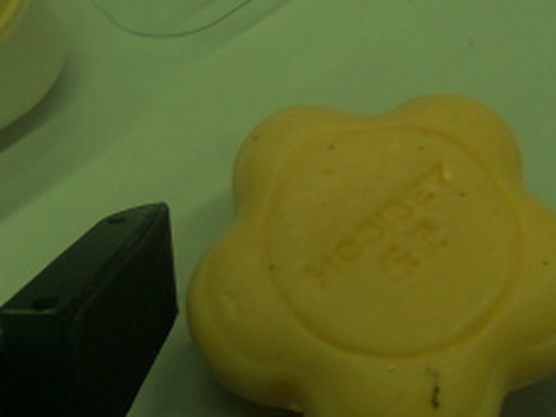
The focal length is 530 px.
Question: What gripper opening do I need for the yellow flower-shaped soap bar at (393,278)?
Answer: approx. 58 millimeters

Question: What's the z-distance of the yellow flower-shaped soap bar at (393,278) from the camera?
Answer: approx. 77 millimeters

